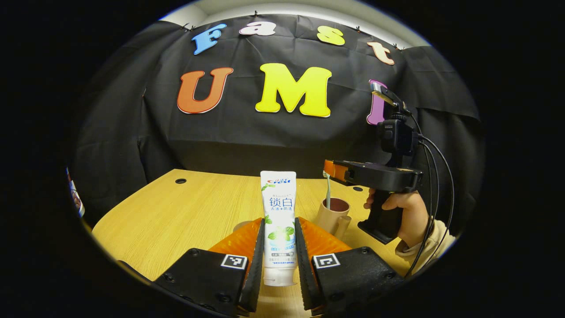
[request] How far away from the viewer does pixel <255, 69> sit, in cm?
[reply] Its depth is about 50.0 centimeters.
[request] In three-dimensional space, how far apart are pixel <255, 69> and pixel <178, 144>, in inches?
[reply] Close to 21.2 inches.
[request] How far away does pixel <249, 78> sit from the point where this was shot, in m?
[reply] Roughly 0.512 meters from the viewpoint.
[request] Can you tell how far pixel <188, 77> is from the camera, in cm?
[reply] That's 45.7 centimeters.
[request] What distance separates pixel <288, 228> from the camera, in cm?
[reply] Estimated at 11.3 centimeters.
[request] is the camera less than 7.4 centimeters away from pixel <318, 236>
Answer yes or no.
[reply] No
